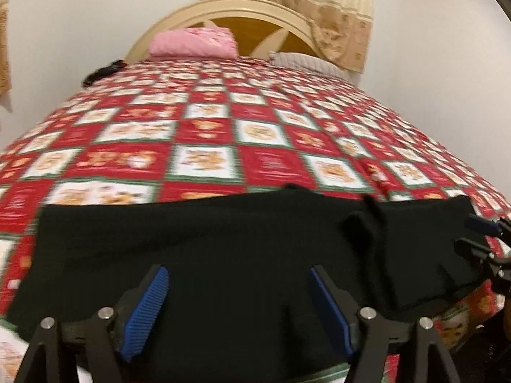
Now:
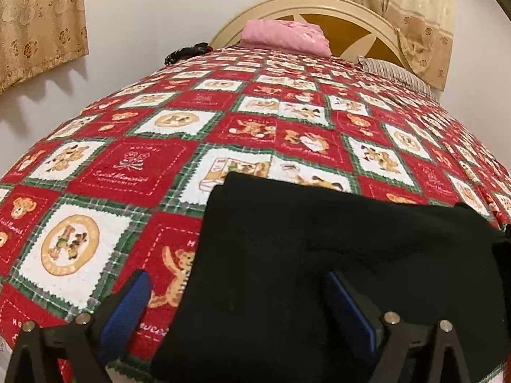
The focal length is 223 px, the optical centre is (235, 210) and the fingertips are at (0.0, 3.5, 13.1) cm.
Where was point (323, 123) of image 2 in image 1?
[162, 137]
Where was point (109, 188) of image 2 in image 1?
[3, 223]
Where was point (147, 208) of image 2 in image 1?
[20, 233]
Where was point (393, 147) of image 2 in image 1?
[233, 143]
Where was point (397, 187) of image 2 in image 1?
[208, 183]
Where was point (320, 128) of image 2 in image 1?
[156, 143]
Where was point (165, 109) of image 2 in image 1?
[47, 152]
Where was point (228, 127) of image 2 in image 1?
[81, 161]
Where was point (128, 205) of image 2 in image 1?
[11, 233]
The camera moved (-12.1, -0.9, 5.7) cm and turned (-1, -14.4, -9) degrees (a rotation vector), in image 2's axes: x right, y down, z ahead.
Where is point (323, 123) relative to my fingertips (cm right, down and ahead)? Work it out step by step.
Match in image 1: (162, 137)
Lens distortion: too large to triangulate
Depth by eye ≈ 25.3 cm
Right of the camera ≈ 11.2 cm
Down from the camera ≈ -11.0 cm
From the fingertips = (right, down, depth) - fingertips = (11.2, -11.0, 25.3) - (0.0, 3.5, 13.1) = (11.2, -14.5, 12.2) cm
Would the fingertips close on that exact spot? no
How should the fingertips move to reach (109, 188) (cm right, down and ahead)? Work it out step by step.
Match in image 1: (3, 223)
Lens distortion: too large to triangulate
Depth by eye ≈ 15.0 cm
Right of the camera ≈ -9.6 cm
Down from the camera ≈ -1.6 cm
From the fingertips = (right, down, depth) - fingertips = (-9.6, -1.6, 15.0) - (0.0, 3.5, 13.1) = (-9.6, -5.1, 1.9) cm
Would the fingertips close on that exact spot? no
